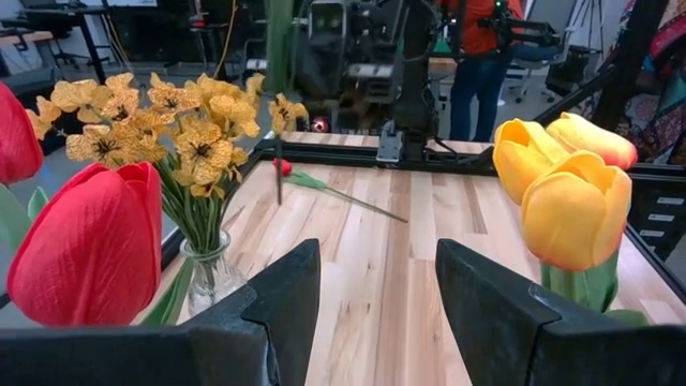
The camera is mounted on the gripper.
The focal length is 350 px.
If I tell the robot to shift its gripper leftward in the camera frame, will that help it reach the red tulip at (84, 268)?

yes

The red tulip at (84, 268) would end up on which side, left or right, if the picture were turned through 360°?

left

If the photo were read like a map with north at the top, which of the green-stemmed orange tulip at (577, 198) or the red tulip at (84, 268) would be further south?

the red tulip

